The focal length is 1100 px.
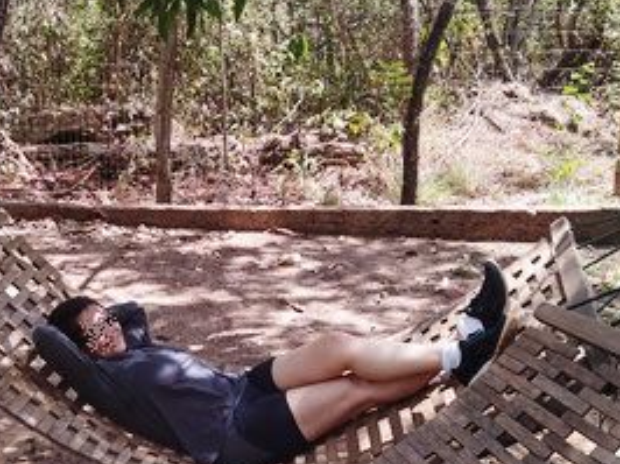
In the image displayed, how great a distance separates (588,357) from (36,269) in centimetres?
164

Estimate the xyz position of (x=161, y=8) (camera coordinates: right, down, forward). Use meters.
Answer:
(-0.45, -0.66, 3.35)

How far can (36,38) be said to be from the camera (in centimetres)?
726

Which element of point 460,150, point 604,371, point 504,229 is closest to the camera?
point 604,371

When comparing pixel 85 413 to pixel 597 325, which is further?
pixel 85 413

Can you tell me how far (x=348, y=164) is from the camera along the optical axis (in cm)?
714

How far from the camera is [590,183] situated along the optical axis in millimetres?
6739

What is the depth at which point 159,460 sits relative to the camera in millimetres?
2641

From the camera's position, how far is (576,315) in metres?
2.39

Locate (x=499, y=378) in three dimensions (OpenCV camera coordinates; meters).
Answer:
(0.42, 0.33, 2.46)

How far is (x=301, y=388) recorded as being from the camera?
112 inches

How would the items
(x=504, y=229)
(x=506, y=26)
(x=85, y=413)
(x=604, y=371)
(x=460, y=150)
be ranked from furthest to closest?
(x=506, y=26), (x=460, y=150), (x=504, y=229), (x=85, y=413), (x=604, y=371)

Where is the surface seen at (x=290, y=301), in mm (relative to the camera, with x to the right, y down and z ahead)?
(-85, 298, 4661)

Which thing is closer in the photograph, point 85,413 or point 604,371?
point 604,371

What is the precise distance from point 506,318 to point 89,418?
109 cm

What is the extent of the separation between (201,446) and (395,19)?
221 inches

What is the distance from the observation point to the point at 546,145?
745 centimetres

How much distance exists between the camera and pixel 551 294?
9.19 feet

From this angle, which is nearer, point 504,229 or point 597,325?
point 597,325

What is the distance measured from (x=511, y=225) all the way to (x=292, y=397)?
3073 mm

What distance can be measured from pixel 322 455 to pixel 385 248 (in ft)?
9.61

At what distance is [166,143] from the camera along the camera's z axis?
627cm

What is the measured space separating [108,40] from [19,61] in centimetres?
63
